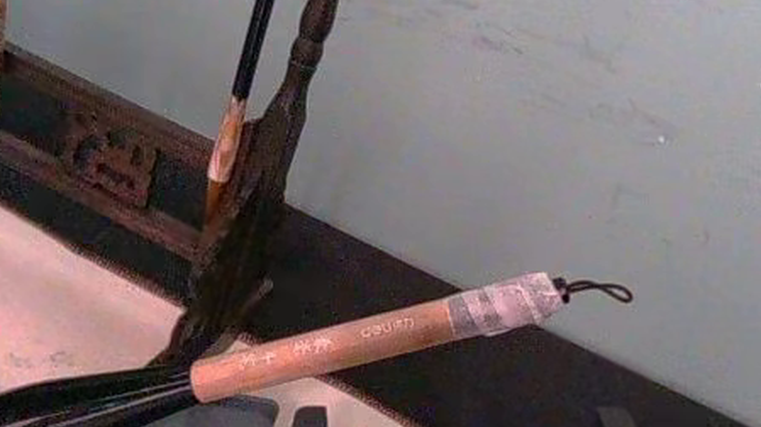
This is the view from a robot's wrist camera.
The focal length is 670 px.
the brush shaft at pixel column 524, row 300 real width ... 1.3 cm
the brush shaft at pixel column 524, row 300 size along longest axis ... 11.5 cm
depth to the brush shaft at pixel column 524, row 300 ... 19.8 cm
